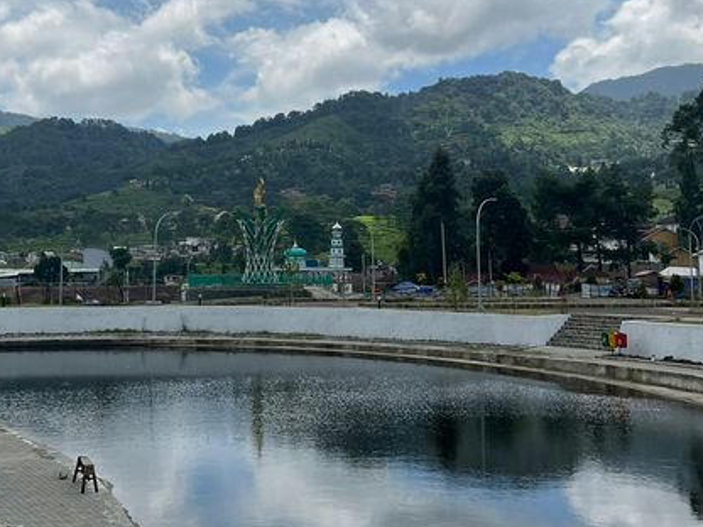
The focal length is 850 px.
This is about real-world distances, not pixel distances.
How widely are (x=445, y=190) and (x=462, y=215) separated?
5692mm

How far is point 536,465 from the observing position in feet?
66.0

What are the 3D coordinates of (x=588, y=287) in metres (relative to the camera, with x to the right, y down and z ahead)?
(15.74, 1.58, 59.31)

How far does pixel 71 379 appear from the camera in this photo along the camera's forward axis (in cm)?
3494

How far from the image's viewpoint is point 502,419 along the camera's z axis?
82.7ft

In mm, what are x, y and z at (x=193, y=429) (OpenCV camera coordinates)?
(-4561, 4787, 24493)

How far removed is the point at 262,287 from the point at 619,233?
3025cm

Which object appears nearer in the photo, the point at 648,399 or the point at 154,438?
the point at 154,438

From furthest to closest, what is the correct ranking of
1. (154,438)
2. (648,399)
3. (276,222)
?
(276,222)
(648,399)
(154,438)

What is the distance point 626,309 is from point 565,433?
23.6m

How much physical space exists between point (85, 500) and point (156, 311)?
36.1 meters

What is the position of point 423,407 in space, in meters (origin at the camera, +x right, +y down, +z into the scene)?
(2.19, 4.49, 27.29)

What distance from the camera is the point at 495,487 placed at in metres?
18.2

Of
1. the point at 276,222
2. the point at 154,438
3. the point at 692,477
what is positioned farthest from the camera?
the point at 276,222

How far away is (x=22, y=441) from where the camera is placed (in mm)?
20080

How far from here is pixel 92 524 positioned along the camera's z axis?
1334 centimetres

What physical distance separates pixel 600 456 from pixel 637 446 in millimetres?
1468

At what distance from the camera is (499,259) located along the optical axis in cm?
7207

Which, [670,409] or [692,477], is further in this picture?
[670,409]

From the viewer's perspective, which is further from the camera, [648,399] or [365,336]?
[365,336]

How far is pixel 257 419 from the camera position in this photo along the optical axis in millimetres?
26144

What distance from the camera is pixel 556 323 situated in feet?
131

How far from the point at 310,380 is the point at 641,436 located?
14.7 m
